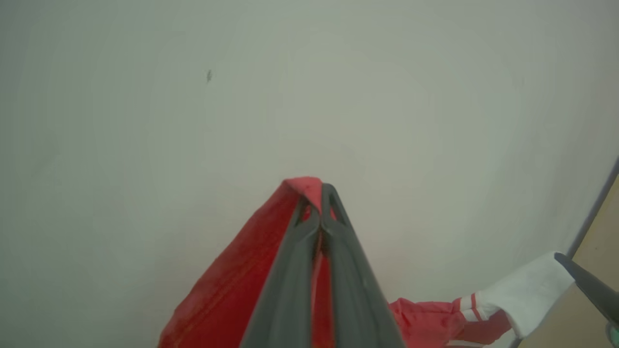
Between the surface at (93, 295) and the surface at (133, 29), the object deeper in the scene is the surface at (93, 295).
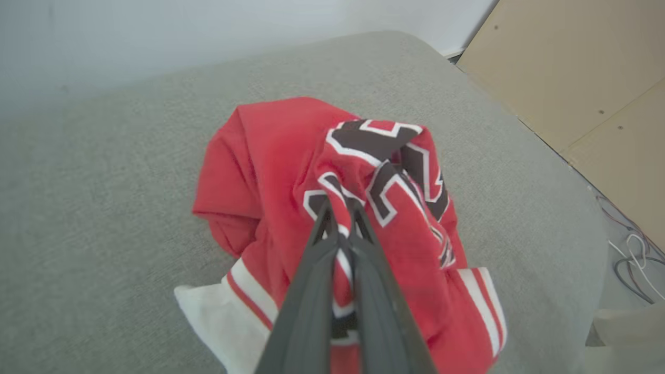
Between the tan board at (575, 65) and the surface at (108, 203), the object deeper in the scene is the tan board at (575, 65).
